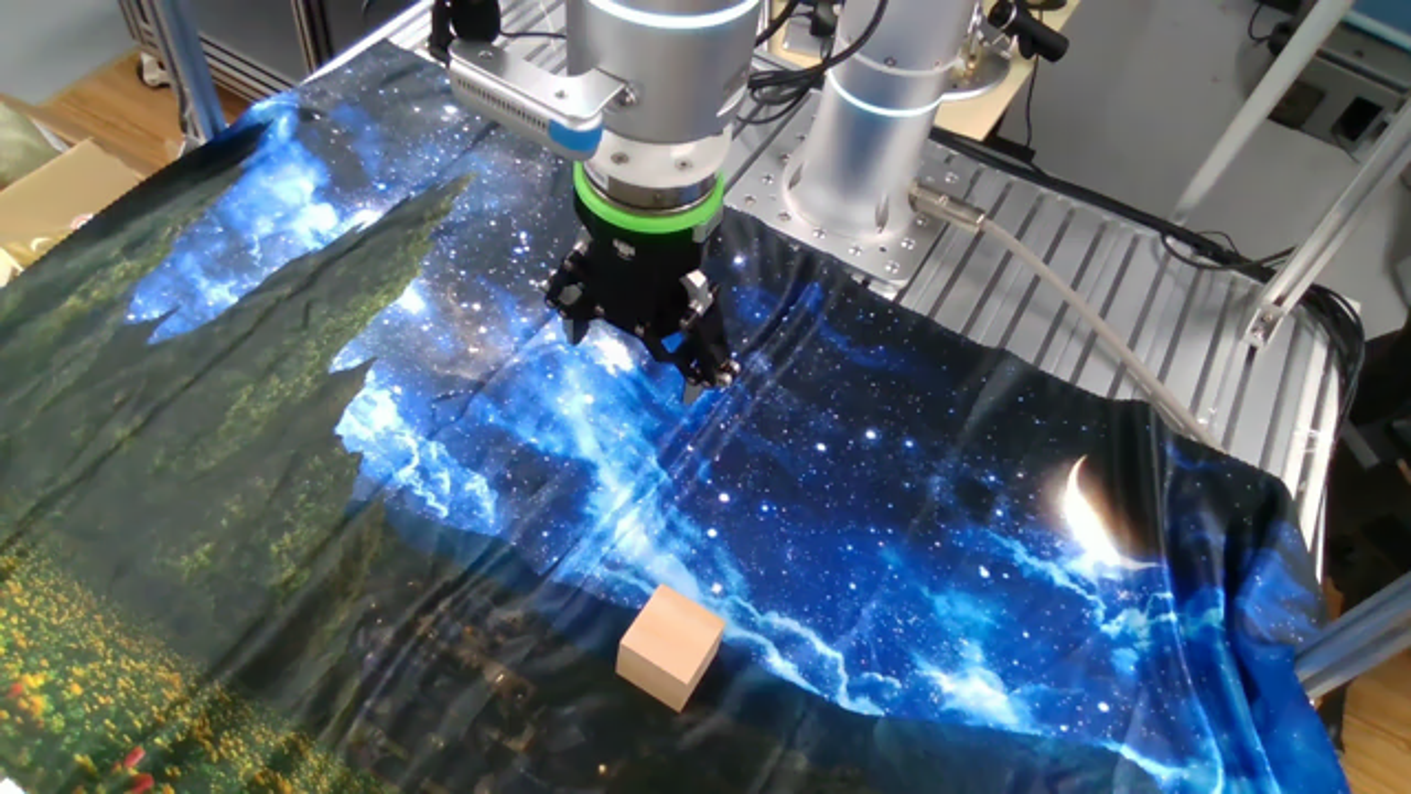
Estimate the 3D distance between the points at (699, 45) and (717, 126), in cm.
5.2
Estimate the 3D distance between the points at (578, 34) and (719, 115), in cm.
8.2
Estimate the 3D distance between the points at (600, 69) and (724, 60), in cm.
6.1
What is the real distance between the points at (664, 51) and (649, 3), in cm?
2.8
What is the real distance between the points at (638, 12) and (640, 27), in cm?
0.9
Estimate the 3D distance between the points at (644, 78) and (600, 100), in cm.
3.2
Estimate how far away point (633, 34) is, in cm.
47.4
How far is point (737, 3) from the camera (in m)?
0.47
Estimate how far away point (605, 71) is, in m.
0.49
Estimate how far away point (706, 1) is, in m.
0.46
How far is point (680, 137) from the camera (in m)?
0.52
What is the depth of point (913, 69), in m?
0.98
